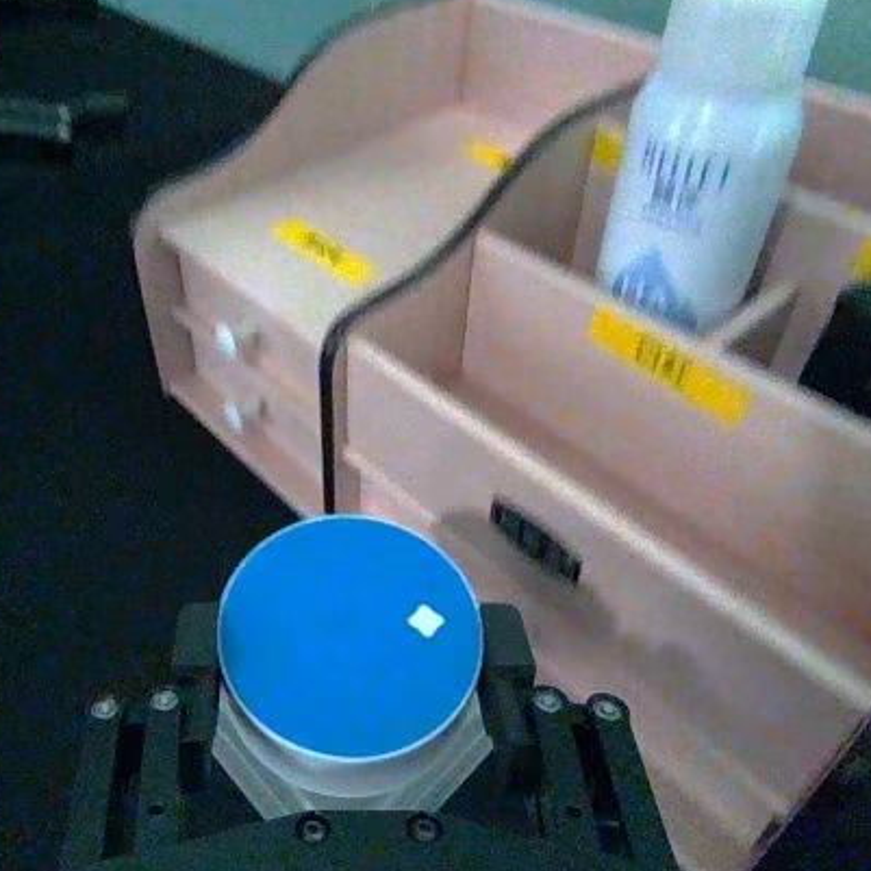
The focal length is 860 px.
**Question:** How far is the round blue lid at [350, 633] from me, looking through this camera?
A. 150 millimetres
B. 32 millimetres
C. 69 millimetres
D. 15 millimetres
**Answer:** A

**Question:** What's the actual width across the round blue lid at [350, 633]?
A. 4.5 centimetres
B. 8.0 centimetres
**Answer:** A

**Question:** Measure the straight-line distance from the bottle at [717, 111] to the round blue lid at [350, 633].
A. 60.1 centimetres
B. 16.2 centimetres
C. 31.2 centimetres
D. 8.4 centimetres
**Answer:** B

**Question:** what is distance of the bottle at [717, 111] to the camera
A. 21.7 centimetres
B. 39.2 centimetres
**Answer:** A

